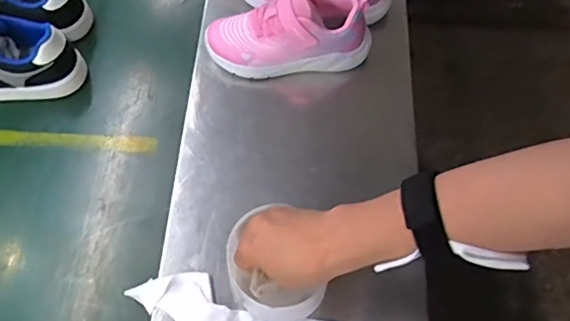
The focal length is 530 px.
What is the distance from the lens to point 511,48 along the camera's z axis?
1480mm

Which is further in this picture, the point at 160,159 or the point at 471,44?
the point at 471,44

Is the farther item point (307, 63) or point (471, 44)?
point (471, 44)

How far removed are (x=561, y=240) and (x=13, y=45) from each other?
0.646 meters

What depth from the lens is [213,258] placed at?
0.542 meters

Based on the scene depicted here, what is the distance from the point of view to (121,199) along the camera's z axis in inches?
24.11

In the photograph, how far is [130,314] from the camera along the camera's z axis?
0.543m

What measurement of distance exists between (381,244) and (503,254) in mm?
77

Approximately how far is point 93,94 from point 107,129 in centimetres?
6.3

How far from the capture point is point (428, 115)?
1.224 meters

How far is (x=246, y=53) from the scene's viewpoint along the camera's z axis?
0.628 metres

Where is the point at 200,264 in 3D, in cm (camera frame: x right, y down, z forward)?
(-8.7, 10.5, 54.1)

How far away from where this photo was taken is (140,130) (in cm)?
65.1

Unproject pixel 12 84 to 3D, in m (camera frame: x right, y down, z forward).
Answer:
(-0.340, -0.095, 0.638)

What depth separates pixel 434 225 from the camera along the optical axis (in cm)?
35.5

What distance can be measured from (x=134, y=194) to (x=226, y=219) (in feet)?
0.416

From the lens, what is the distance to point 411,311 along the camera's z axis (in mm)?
536

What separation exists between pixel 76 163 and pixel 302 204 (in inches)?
11.37

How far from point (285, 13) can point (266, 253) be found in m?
0.294

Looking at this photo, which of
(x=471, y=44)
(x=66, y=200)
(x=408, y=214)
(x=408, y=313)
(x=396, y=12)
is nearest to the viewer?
(x=408, y=214)

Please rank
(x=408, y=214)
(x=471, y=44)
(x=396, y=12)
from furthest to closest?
(x=471, y=44), (x=396, y=12), (x=408, y=214)

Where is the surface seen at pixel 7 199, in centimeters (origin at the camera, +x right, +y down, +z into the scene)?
(-33.0, 4.7, 61.4)

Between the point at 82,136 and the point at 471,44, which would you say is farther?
the point at 471,44
